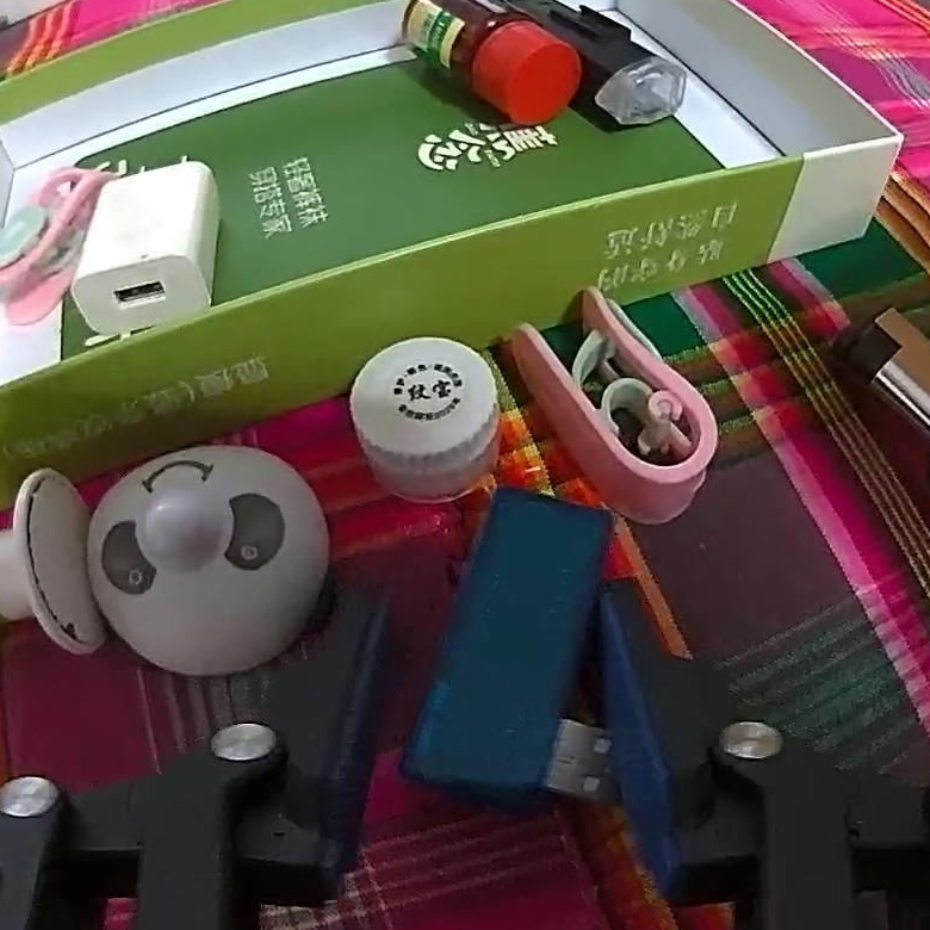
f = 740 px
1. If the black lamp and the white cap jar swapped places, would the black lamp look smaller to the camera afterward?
no
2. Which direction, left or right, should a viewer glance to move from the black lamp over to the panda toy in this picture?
left
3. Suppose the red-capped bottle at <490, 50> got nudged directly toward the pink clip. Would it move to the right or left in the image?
left
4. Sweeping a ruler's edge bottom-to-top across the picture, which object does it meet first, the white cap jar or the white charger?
the white cap jar
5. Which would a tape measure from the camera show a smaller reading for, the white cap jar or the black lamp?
the white cap jar
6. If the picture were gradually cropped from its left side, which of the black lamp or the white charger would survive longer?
the black lamp
